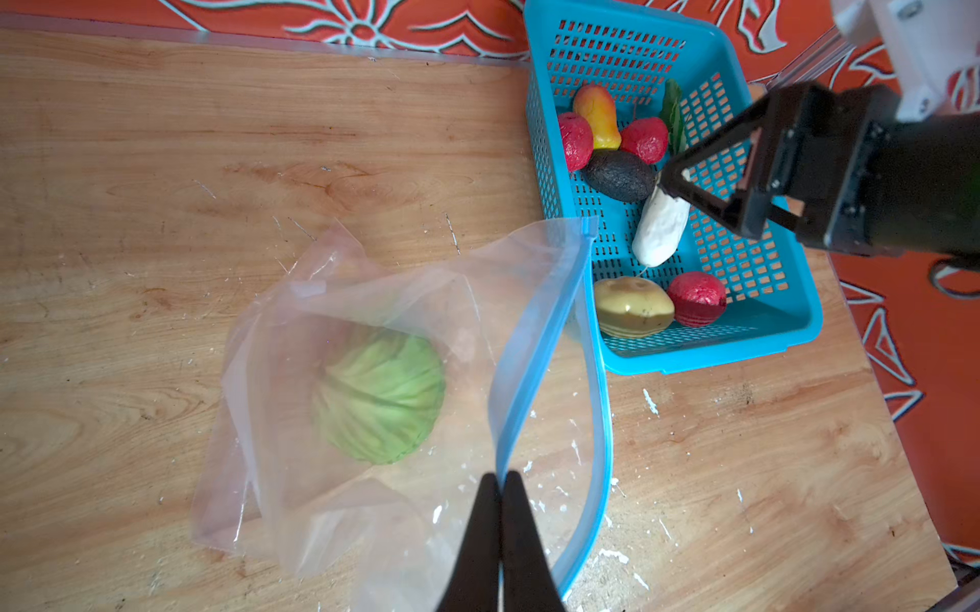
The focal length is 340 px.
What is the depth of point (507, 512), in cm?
7.7
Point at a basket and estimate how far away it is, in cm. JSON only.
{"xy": [620, 45], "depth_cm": 39.6}
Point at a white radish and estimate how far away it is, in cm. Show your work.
Location: (661, 226)
Endpoints: (639, 221), (681, 235)
Size in pixels = √((681 - 639)² + (235 - 221)²) = 44 px
True size ≈ 4.7 cm
Distance = focal length · true size / size in pixels = 340 · 4.7 / 44 = 36.3 cm
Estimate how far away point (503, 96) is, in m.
0.430
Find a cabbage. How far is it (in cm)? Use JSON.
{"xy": [389, 417], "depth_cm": 26.4}
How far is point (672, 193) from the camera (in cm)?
23.1
